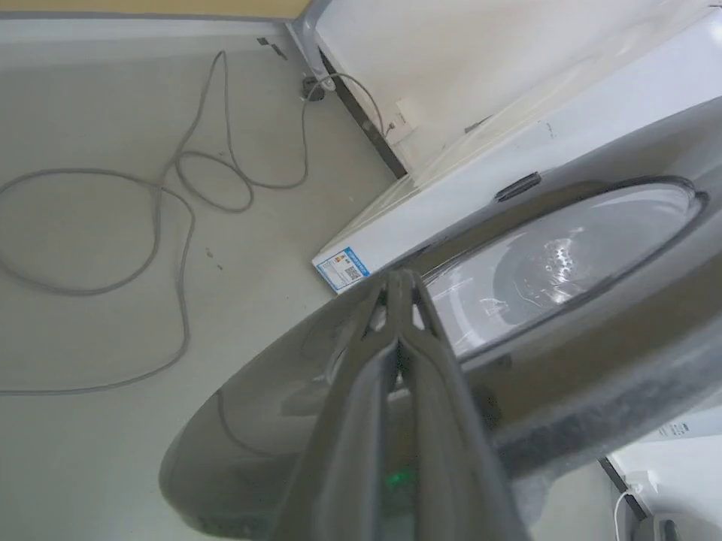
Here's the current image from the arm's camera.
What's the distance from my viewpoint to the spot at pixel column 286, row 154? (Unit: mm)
875 millimetres

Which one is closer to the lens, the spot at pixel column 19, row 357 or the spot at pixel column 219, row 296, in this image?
The spot at pixel column 19, row 357

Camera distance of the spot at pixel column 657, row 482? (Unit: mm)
1234 millimetres

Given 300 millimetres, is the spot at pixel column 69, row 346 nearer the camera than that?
No

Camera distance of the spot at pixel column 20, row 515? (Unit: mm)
423 millimetres

